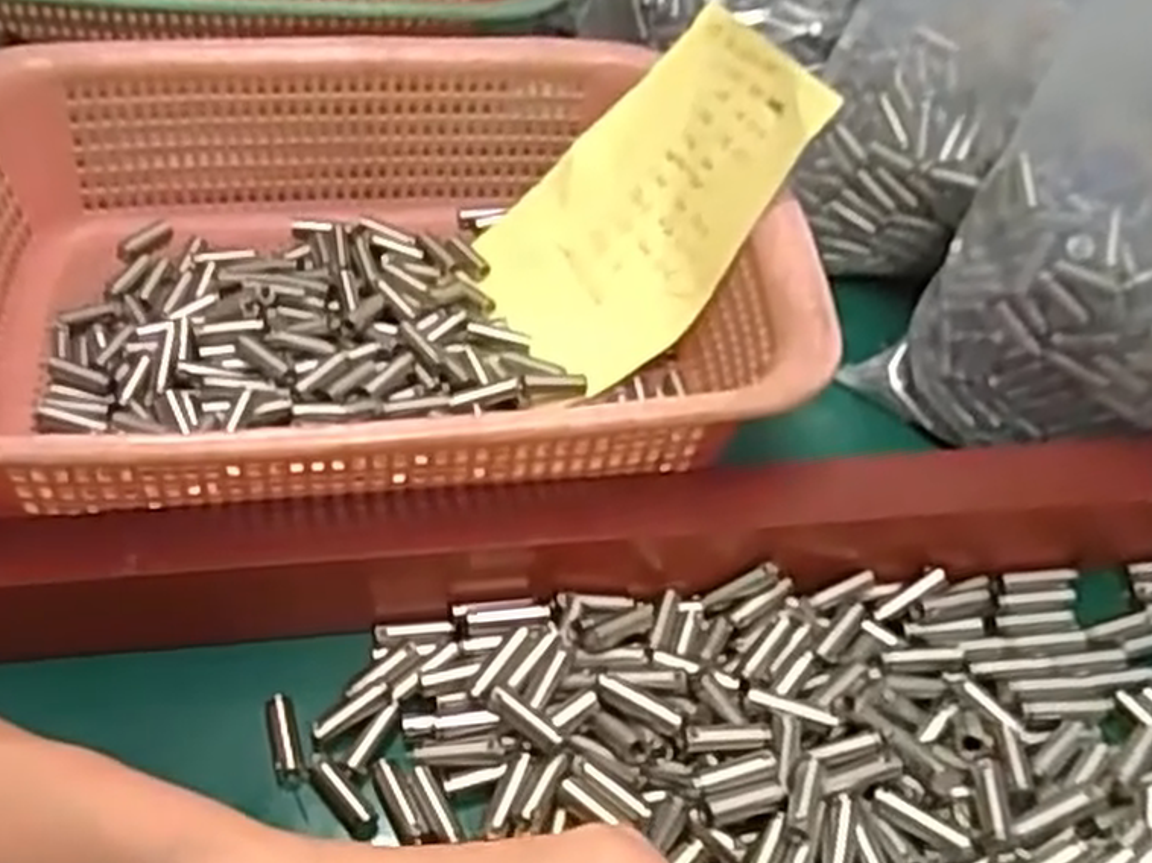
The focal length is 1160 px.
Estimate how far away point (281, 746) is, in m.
0.33
